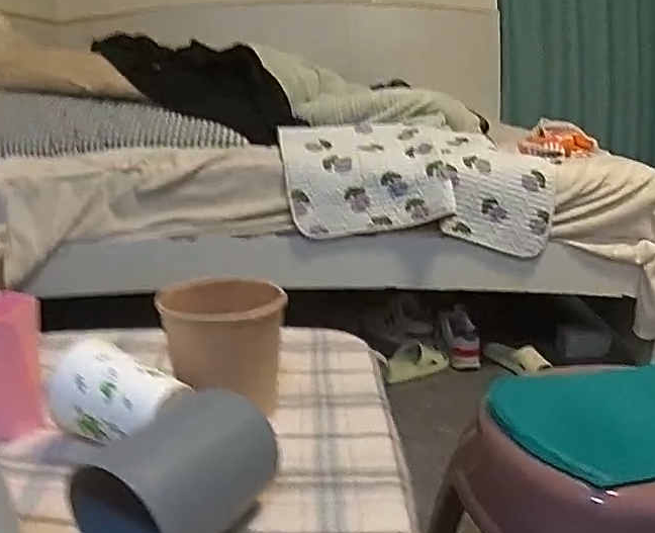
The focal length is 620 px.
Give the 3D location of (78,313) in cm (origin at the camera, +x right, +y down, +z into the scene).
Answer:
(-68.9, 11.3, 163.8)

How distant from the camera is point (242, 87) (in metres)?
1.72

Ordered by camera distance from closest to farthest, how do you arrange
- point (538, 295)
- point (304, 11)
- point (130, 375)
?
point (130, 375)
point (538, 295)
point (304, 11)

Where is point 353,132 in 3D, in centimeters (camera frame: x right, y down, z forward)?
(7.4, -35.4, 162.8)

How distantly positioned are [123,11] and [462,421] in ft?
8.02

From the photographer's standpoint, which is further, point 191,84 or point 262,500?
point 191,84

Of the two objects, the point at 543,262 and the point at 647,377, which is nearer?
the point at 647,377

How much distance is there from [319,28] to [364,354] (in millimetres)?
2615

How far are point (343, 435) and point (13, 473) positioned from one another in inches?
8.92

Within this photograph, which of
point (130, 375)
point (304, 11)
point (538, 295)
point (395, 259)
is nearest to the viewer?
point (130, 375)

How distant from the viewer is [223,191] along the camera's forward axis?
150.9 centimetres

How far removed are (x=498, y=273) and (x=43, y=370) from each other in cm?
125.9

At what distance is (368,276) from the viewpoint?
5.068ft

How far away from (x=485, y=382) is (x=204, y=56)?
1221 millimetres

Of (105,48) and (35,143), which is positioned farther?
(105,48)

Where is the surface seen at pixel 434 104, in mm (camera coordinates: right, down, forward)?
(329, -500, 1847)

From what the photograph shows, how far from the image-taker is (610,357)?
179.8cm

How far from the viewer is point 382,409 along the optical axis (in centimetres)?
45.3

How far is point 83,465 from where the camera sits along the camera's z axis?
262mm

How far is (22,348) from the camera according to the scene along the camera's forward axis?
0.39 m

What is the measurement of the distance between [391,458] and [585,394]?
0.28m

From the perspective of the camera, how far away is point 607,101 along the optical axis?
3018mm

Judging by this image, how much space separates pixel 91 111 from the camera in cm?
165.2
